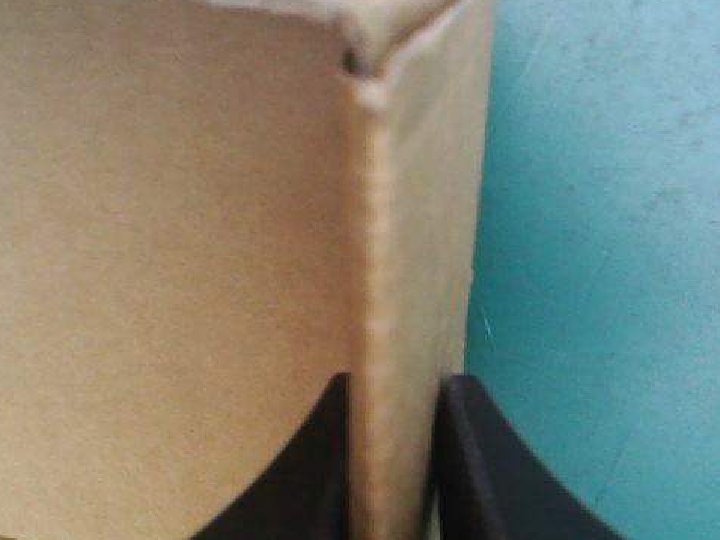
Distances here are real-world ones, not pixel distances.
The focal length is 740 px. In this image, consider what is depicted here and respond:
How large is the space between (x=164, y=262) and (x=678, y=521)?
0.15m

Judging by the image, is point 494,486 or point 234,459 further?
point 234,459

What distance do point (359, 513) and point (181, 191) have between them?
0.13m

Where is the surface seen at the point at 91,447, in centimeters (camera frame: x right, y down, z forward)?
(-8.1, 5.4, 23.5)

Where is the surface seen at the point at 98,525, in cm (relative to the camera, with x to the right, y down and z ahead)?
(-8.1, 7.9, 24.1)

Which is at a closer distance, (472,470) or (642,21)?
(472,470)

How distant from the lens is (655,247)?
18.3 centimetres

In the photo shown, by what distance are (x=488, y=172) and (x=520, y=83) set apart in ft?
0.08

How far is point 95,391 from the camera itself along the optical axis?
0.23m

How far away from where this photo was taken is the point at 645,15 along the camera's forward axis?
0.17m

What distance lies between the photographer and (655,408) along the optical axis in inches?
7.54

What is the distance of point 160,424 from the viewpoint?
22.6 cm

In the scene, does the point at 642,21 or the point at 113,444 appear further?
the point at 113,444

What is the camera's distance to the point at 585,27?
17.6cm

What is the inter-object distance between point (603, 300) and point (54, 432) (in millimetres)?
167

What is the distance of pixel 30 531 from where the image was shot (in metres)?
0.25

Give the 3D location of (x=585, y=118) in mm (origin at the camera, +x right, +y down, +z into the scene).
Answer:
(56, -38, 181)

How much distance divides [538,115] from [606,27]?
26 mm

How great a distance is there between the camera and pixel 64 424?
235mm

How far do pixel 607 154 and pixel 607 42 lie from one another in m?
0.03

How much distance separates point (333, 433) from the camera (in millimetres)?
99

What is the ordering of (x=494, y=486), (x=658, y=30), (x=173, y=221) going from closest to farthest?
(x=494, y=486)
(x=658, y=30)
(x=173, y=221)

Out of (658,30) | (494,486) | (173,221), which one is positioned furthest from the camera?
(173,221)
